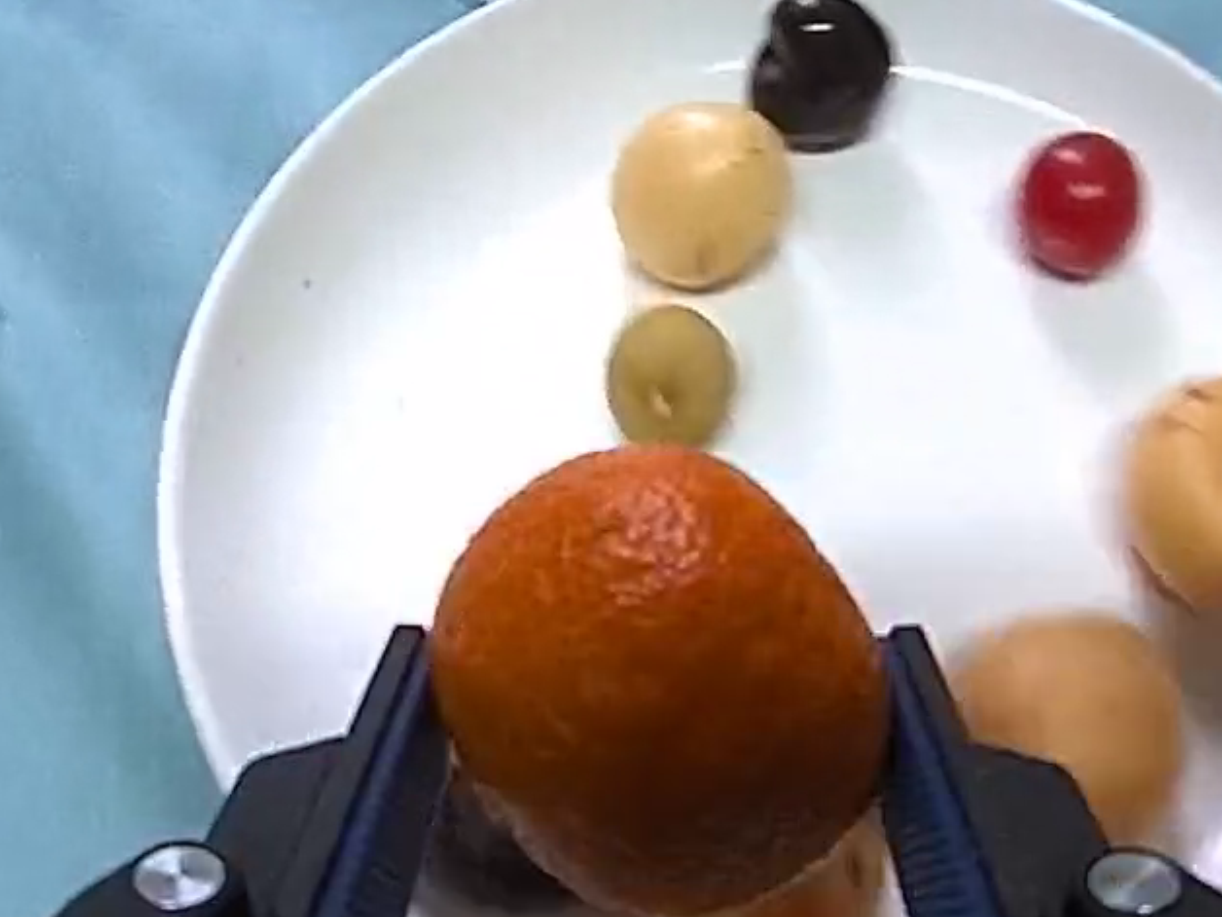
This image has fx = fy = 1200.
Width-wise, the orange fruit at x=656, y=672 comes in at 0.037 metres.
Of the white plate and the orange fruit at x=656, y=672, the more remote from the camera is the white plate.
